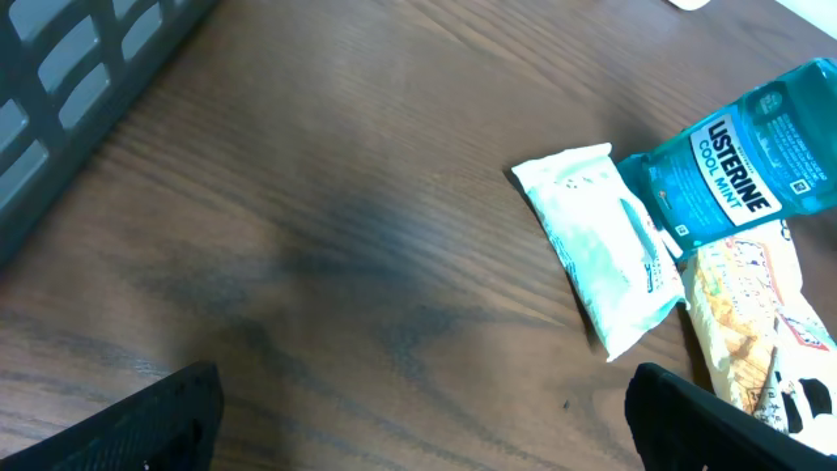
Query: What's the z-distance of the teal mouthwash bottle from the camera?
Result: It's 22.3 centimeters away.
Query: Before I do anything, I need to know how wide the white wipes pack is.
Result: 5.7 centimeters, roughly.
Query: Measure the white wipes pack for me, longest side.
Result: 11.6 centimeters end to end.
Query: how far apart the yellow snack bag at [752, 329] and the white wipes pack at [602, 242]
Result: Approximately 12.3 centimeters.
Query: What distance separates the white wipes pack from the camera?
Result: About 23.6 centimeters from the camera.
